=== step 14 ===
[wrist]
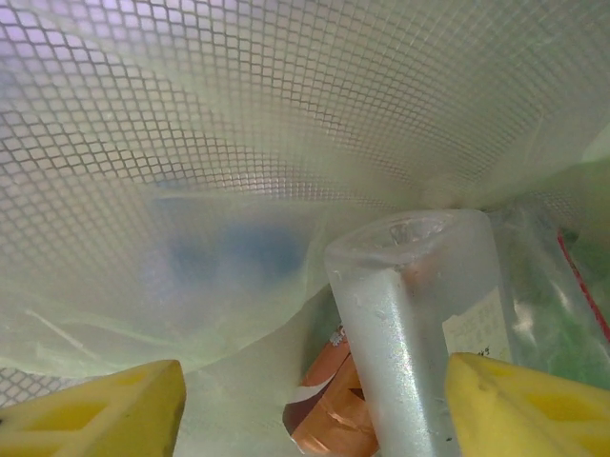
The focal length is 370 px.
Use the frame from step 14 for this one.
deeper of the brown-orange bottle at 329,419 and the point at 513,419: the brown-orange bottle at 329,419
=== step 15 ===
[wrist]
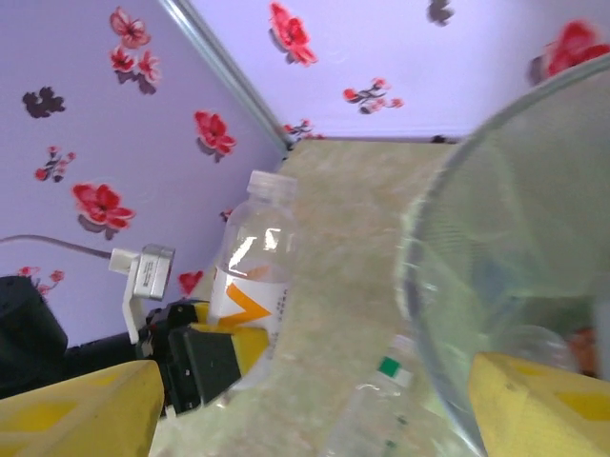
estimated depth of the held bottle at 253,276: 0.30 m
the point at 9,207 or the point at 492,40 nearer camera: the point at 492,40
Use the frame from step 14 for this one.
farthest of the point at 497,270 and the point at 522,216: the point at 522,216
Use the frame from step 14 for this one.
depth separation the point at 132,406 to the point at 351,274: 0.08 m
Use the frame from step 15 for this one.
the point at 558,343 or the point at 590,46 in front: the point at 558,343
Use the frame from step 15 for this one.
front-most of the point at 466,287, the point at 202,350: the point at 466,287
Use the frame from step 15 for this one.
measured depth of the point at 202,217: 0.83 m
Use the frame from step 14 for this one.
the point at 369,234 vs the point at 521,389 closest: the point at 521,389
